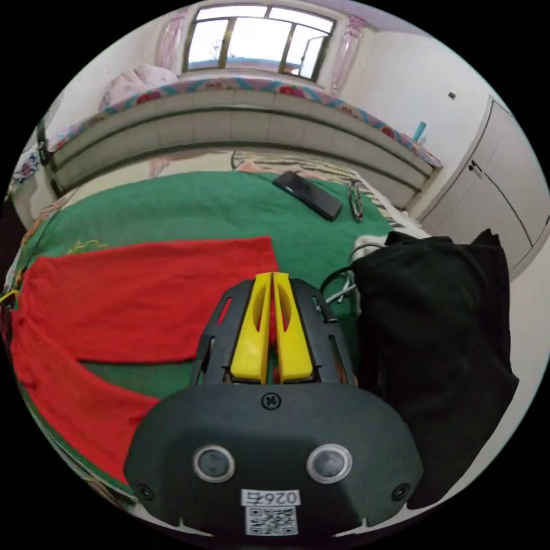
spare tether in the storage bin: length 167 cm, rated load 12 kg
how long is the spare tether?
167 cm

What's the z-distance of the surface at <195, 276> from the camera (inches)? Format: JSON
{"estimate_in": 9.4}

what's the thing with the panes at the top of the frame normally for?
It's a window, used to let in daylight and fresh air.

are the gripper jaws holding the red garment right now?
No, the red garment is lying flat to the left of the jaws.

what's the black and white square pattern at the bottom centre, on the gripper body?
That's a QR code on a label.

